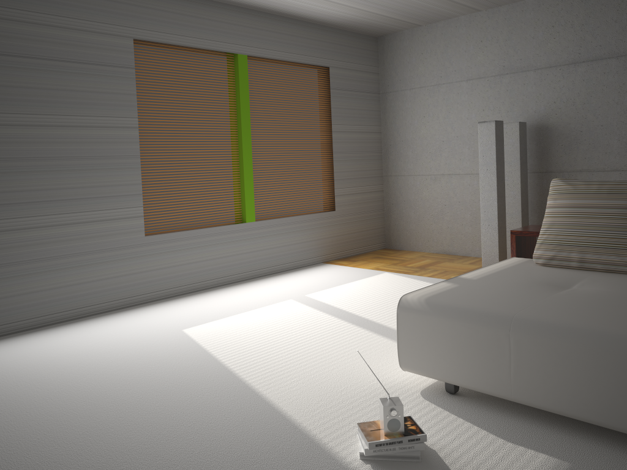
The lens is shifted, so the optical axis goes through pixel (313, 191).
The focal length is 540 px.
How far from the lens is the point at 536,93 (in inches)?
252

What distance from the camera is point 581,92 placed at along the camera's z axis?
19.9ft

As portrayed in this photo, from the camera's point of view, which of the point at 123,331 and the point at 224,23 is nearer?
the point at 123,331

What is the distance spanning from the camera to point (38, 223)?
4639 millimetres

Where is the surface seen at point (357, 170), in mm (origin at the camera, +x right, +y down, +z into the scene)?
(629, -302, 7663)

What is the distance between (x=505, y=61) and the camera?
6.65 meters

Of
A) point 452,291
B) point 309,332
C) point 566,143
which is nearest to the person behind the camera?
point 452,291

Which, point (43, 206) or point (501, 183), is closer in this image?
point (43, 206)

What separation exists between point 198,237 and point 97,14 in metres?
2.39

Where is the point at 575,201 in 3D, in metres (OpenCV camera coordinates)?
(1.81, 0.07, 3.75)

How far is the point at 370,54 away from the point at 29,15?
4.62 metres

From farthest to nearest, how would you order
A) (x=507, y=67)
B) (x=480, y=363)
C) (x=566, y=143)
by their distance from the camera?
(x=507, y=67)
(x=566, y=143)
(x=480, y=363)

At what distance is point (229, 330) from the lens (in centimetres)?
433

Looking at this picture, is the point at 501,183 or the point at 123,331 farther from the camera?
the point at 501,183

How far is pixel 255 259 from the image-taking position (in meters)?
6.34

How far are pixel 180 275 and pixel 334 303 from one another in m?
1.69

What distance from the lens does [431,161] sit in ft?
24.5

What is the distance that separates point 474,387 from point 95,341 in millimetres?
2890

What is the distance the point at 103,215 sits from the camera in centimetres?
504

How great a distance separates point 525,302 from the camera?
9.37 feet

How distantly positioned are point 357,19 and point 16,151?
4.33m

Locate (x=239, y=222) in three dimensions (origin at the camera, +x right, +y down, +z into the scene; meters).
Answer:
(-0.86, 0.36, 6.26)

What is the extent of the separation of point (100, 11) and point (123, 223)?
198cm
